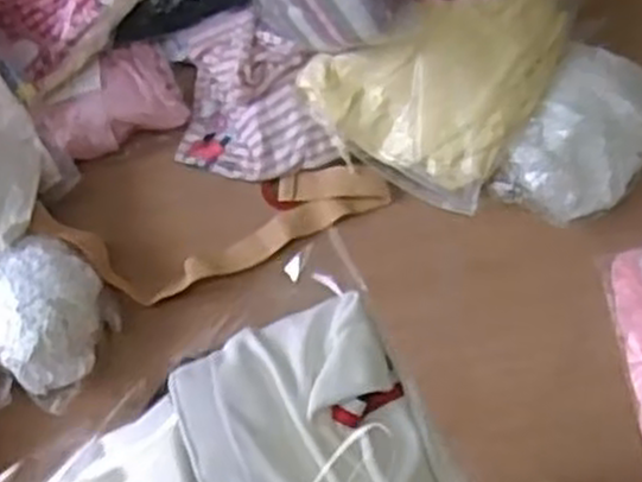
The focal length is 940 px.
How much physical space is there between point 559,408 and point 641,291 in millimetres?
156

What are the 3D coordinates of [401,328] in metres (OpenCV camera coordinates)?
(0.093, 0.100, 1.071)

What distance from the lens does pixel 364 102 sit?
107.4 centimetres

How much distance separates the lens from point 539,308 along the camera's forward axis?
1.034 meters

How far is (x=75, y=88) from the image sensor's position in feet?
3.595

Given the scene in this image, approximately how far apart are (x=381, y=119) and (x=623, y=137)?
0.280 meters

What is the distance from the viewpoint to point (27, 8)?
3.643 ft

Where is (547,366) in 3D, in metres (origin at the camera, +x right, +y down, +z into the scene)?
(0.249, 0.138, 1.025)

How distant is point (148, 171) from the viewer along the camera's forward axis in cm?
111.8

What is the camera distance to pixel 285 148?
3.600 feet

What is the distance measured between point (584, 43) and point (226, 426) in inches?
35.16

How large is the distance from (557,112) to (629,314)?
0.237 meters

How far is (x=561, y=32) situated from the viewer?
1089 mm

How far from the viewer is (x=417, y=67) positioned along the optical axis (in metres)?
1.055

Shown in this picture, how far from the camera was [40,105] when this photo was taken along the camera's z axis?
3.522 feet

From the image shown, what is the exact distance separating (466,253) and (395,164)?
0.130 metres

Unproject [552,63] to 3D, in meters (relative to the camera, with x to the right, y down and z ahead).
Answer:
(0.263, -0.201, 1.076)

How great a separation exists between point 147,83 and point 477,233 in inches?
16.84
